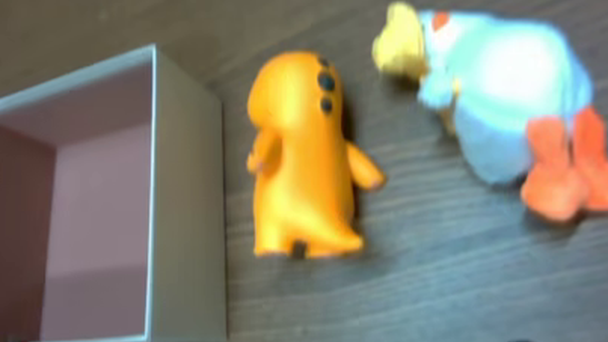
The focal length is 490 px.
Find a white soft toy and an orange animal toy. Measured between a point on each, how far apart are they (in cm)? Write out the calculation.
White soft toy: at (498, 71), depth ~ 24.6 cm
Orange animal toy: at (308, 164), depth ~ 29.4 cm
Offset across the image ~ 10.2 cm
Depth offset = 29.4 - 24.6 = 4.8 cm
Total distance = sqrt(offset across the image**2 + depth offset**2) = sqrt(10.2**2 + 4.8**2) = 11.3 cm
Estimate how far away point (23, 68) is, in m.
0.547
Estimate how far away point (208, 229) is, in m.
0.349
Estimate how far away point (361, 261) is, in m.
0.324
